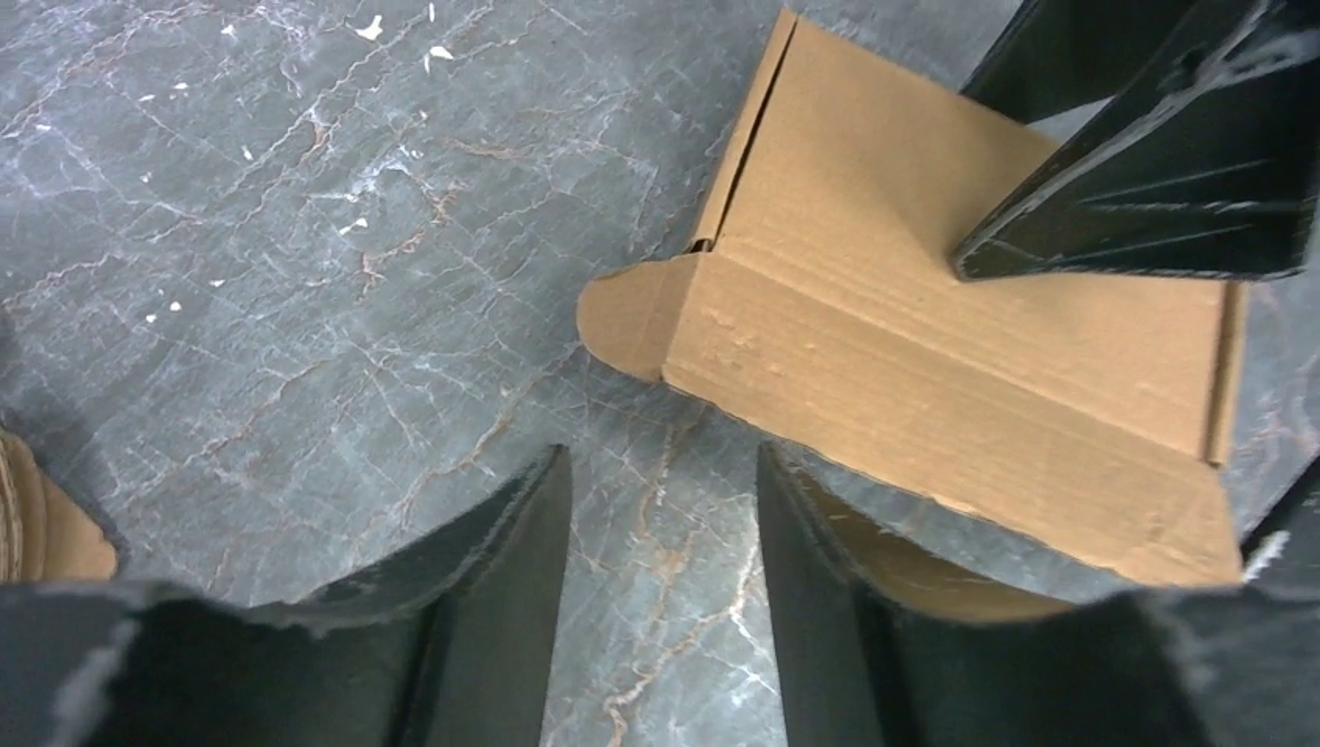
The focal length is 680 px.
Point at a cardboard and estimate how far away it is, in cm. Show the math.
Position in the image: (1025, 396)
Edge pixels: (708, 193), (1227, 444)
Size in the image = √((1227 - 708)² + (444 - 193)²) = 577 px
True size ≈ 18.0 cm
Distance from the camera = focal length · true size / size in the image = 680 · 18.0 / 577 = 21.2 cm
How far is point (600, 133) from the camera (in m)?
0.249
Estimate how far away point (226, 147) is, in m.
0.221
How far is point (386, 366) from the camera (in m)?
0.215
